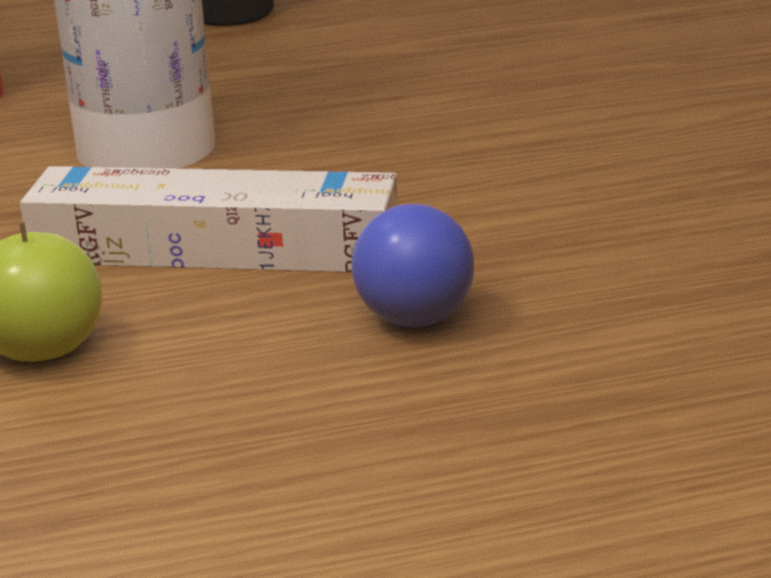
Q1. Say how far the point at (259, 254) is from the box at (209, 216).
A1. about 3.4 cm

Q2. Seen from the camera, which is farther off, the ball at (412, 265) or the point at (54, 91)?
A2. the point at (54, 91)

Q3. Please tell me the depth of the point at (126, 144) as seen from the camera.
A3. about 94.3 cm

